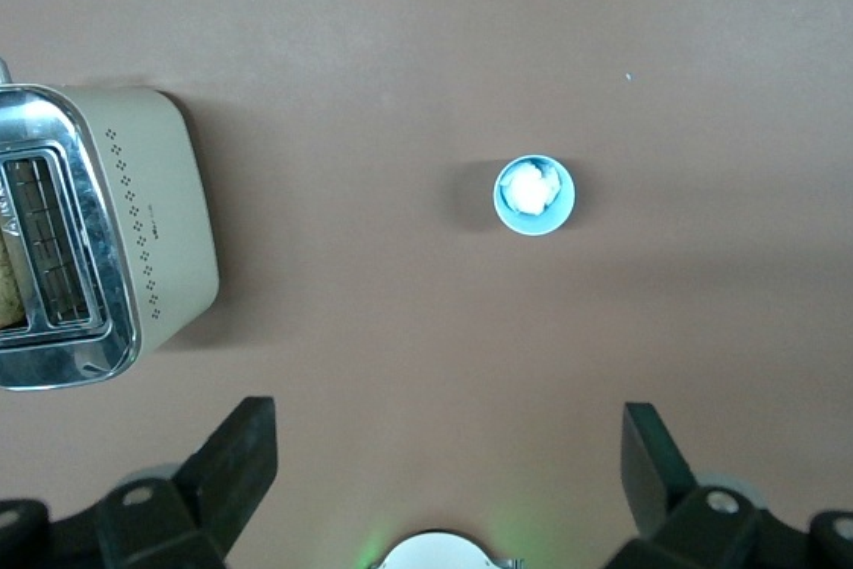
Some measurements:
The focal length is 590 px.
How far is the blue cup at pixel (528, 224) beyond where the jaws currently end, along the gripper axis?
A. 842 mm
B. 222 mm
C. 432 mm
C
For the fingertips to meet the toaster at pixel (102, 212), what sideways, vertical and forward/back shift is required?
A. 298 mm to the left; 35 mm down; 307 mm forward
B. 298 mm to the right; 35 mm down; 307 mm forward
C. 298 mm to the left; 35 mm up; 307 mm forward
D. 298 mm to the right; 35 mm up; 307 mm forward
C
Compute the x-y correction (gripper frame, no approach) needed to point the gripper at the blue cup at pixel (528, 224).
A. 51 mm to the right; 12 mm up
B. 51 mm to the left; 12 mm up
A
